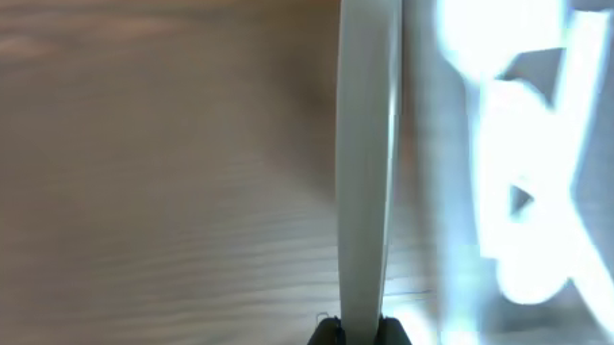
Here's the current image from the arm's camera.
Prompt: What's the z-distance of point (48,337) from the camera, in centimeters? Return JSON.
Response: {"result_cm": 28.0}

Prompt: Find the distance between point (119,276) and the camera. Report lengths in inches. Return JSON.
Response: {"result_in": 10.7}

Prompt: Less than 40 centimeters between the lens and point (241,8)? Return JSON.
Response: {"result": true}

